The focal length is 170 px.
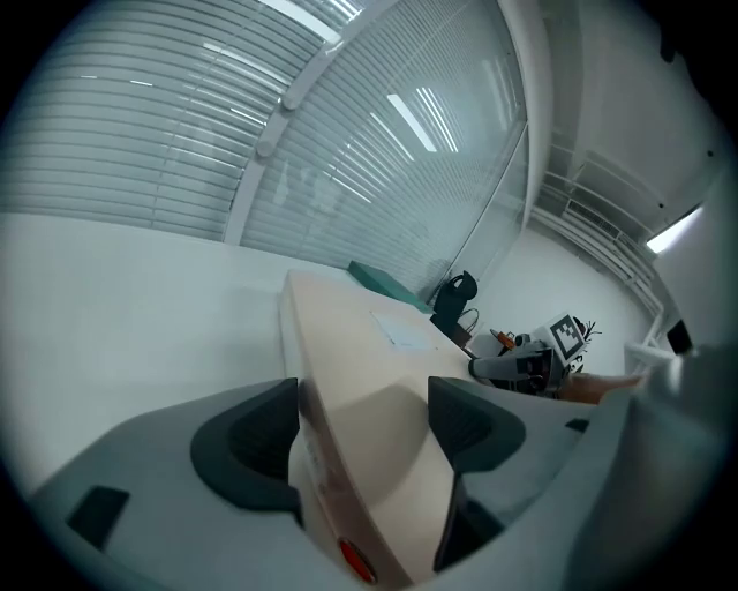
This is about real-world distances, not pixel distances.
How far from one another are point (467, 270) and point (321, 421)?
1.559m

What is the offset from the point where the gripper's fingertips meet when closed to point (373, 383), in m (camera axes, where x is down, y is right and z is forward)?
(0.006, -0.005, 0.000)

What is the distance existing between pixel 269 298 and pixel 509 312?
3108 mm

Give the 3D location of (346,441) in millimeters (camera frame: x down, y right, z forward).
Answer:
(65, -10, 64)

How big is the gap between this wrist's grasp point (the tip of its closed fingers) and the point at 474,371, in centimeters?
15.3

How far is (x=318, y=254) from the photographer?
45.1 centimetres

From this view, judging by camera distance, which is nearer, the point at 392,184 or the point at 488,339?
the point at 392,184

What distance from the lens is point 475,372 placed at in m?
0.188

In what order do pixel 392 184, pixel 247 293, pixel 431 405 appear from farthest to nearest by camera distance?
pixel 392 184, pixel 247 293, pixel 431 405

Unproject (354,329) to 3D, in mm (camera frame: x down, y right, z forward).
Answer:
(31, -13, 153)

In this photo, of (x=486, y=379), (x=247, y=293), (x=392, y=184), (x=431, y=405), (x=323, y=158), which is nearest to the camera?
(x=431, y=405)

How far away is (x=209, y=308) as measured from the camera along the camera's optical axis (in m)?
0.153

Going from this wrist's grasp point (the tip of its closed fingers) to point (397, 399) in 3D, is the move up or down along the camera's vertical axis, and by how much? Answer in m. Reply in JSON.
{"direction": "down", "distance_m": 0.023}

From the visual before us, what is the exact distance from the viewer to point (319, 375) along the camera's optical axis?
9.8 centimetres

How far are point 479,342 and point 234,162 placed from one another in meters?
3.168

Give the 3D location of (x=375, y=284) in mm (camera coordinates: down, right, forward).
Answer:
(-28, 17, 455)

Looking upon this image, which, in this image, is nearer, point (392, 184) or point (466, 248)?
point (392, 184)

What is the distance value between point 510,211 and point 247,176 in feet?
6.557

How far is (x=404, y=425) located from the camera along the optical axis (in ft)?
0.279

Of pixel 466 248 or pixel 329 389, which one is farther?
pixel 466 248

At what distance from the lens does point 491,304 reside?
245.0 centimetres

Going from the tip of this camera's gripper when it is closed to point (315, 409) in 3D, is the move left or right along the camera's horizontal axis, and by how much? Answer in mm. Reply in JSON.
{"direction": "left", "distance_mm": 35}

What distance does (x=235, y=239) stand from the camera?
0.942 feet

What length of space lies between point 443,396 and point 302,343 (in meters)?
0.096

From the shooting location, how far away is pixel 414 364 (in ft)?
0.496

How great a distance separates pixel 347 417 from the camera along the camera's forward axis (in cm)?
7.5

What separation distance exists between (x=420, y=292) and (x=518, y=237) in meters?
2.688
